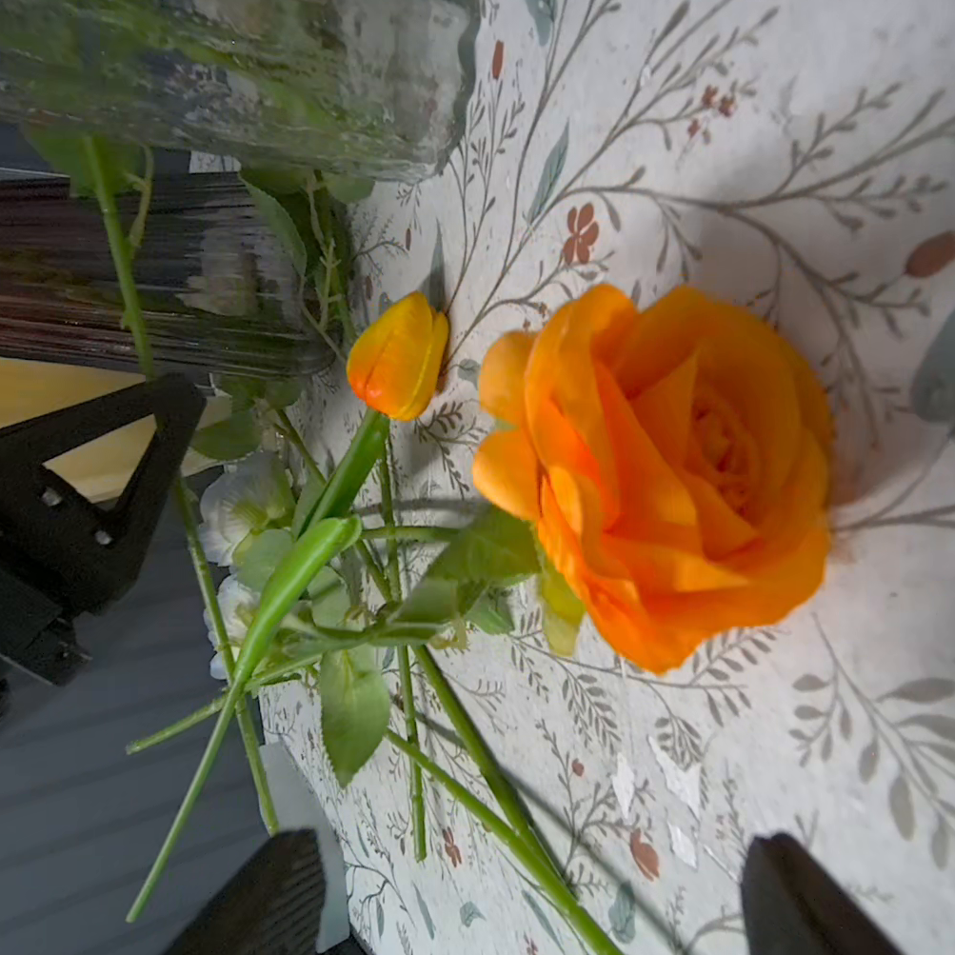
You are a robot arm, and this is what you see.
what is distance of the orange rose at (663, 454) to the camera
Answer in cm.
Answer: ~10.8 cm.
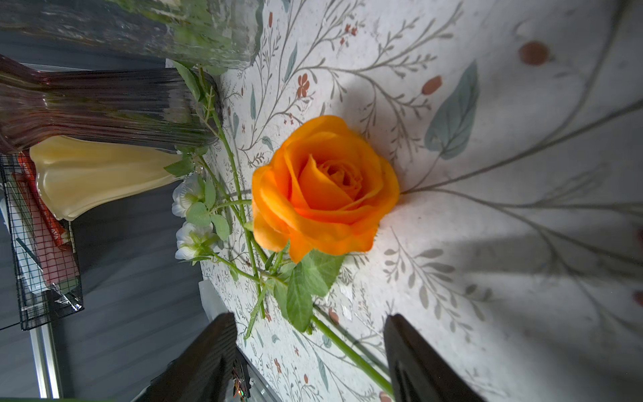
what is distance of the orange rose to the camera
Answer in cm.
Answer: ~9.8 cm.
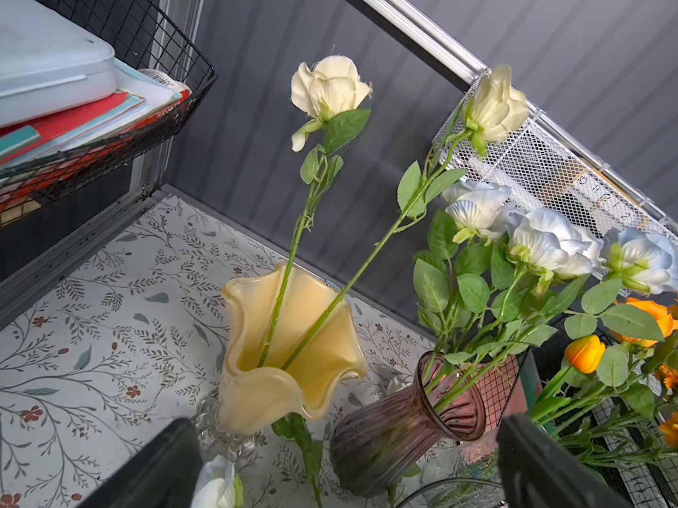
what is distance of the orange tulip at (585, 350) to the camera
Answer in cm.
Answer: ~39.7 cm.
